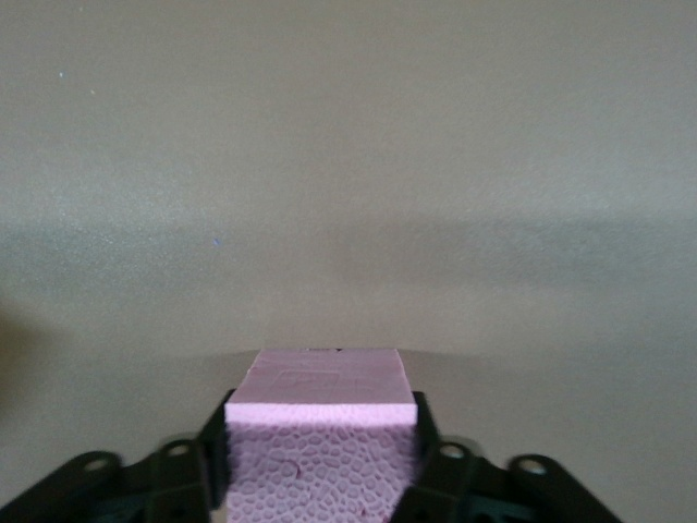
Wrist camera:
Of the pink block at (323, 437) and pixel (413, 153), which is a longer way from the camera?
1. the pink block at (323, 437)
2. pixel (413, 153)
2
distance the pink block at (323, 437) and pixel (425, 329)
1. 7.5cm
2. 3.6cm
1
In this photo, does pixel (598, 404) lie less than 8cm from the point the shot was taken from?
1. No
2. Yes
1
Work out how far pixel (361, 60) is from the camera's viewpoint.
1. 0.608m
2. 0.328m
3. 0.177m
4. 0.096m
3
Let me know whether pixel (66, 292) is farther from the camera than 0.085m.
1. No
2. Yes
2
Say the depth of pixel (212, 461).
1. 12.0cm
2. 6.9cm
1
